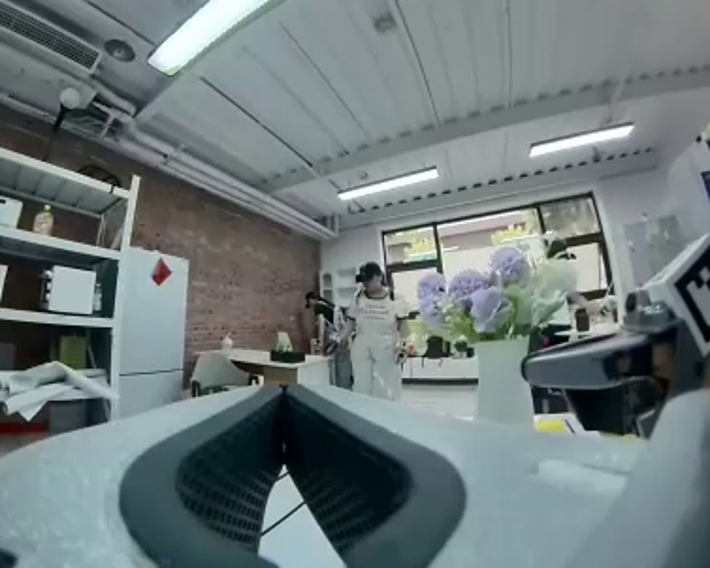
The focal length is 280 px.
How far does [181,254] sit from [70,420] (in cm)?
180.1

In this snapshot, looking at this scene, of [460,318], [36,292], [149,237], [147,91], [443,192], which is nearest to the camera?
[460,318]

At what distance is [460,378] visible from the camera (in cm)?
423.4

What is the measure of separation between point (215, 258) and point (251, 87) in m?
1.88

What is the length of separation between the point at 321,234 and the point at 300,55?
3188 millimetres

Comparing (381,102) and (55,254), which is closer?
(55,254)

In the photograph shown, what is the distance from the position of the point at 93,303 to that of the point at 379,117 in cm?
285.8

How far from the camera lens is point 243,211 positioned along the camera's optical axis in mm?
3385

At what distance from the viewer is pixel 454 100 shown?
2338 mm

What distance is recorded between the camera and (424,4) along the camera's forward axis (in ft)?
4.46

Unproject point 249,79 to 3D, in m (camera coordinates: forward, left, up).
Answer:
(1.789, 0.772, 1.630)

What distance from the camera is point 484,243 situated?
179.52 inches

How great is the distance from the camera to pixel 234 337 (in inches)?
123.35

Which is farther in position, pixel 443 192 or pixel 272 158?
pixel 443 192

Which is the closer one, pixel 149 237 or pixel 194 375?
pixel 194 375

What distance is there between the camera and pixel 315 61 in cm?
173.7

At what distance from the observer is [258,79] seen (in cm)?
181.7

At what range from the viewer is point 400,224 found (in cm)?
486.4

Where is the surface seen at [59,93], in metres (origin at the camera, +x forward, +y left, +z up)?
(0.991, 1.971, 1.299)

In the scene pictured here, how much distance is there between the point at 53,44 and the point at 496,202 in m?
5.55

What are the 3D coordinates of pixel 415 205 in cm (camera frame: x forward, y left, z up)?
(464.4, -102.2, 126.6)

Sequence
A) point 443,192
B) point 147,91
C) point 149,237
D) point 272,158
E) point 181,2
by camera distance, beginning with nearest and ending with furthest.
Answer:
point 181,2
point 147,91
point 149,237
point 272,158
point 443,192

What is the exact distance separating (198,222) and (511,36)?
3354mm
